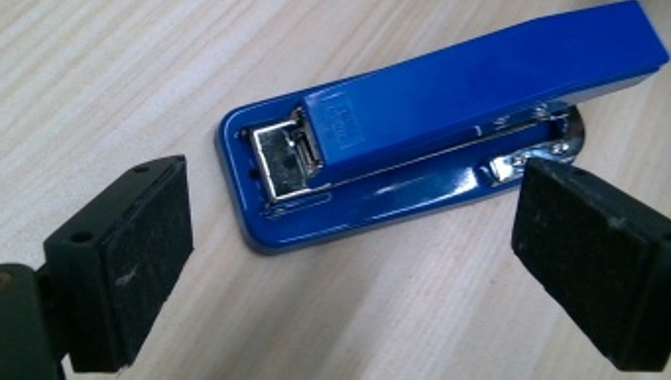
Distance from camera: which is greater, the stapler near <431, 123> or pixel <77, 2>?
Pixel <77, 2>
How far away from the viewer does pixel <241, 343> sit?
13.0 centimetres
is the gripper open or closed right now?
the gripper is open.
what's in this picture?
a blue stapler lies on a light wood-grain surface, with two black gripper fingers in the foreground.
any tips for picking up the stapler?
grip across its narrow sides, without squeezing it shut
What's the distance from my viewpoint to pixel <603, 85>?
12.4 centimetres
